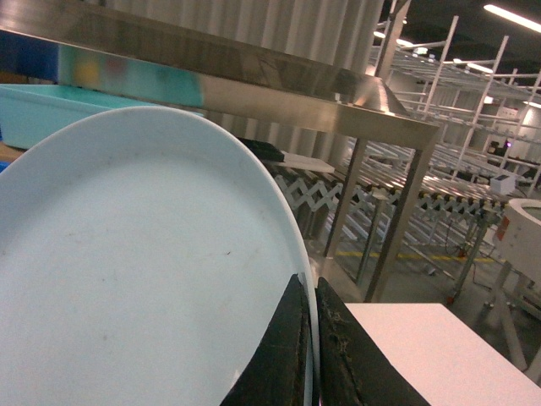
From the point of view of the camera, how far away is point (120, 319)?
0.127 m

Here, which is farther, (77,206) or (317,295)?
(77,206)

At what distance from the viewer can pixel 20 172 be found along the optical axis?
0.144 meters

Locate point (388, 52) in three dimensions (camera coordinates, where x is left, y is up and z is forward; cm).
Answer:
(-46.4, 65.3, 138.9)

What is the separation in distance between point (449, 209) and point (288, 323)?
93.80 inches

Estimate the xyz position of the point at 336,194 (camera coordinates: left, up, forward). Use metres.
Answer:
(-0.333, 0.092, 1.855)

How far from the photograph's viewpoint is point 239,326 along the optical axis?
0.105 metres

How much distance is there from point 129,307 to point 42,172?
0.238ft

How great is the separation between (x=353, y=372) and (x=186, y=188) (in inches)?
3.69

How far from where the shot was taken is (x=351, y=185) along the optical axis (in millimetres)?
1514

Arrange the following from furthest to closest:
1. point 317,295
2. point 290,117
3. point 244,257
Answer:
point 290,117
point 244,257
point 317,295

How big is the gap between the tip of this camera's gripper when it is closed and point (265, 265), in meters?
0.015

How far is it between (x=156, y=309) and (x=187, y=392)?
3.4cm

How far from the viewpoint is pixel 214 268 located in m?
0.123

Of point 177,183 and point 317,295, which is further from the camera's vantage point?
point 177,183

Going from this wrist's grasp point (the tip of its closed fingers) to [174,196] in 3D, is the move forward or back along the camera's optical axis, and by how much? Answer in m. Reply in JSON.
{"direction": "forward", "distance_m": 0.034}

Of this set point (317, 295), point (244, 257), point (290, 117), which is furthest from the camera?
point (290, 117)

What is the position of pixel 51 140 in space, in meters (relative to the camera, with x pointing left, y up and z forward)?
(0.094, 0.030, 0.142)

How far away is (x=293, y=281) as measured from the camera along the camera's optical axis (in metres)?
0.088

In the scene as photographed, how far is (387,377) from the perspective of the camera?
0.064 meters

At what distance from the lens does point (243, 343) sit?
3.97 inches

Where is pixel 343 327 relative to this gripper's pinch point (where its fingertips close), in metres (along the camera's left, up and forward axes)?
(-0.006, -0.003, -0.025)

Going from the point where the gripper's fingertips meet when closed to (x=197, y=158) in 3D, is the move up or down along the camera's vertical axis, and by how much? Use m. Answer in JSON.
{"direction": "up", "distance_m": 0.043}

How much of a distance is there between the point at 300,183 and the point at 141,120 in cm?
163.4

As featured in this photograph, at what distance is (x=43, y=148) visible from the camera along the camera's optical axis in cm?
14.3

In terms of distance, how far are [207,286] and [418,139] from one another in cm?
109.2

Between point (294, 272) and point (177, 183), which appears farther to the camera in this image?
point (177, 183)
